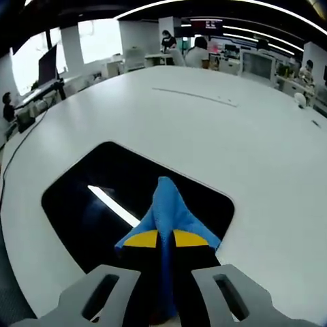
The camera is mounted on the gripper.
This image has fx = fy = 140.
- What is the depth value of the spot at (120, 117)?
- 305 millimeters.
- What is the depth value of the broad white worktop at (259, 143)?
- 225 millimeters.
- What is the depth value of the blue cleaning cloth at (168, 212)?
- 118 millimeters.
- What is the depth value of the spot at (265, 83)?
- 1182 millimeters.
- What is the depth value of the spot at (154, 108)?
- 328 millimeters.
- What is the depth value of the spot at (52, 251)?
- 108 millimeters.
